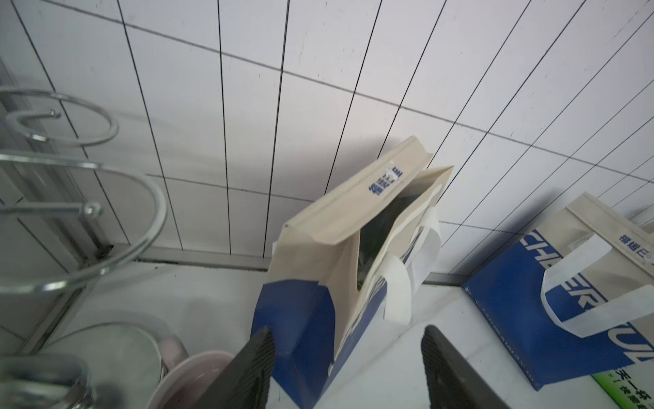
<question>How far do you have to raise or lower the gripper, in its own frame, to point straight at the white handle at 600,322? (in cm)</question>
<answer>down: 19.1 centimeters</answer>
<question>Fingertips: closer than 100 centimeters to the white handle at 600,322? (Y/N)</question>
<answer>Y</answer>
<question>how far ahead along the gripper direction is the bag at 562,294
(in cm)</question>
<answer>19.2 centimeters</answer>
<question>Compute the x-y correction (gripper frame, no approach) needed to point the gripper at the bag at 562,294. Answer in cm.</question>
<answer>right: 34.0 centimeters / down: 18.4 centimeters</answer>
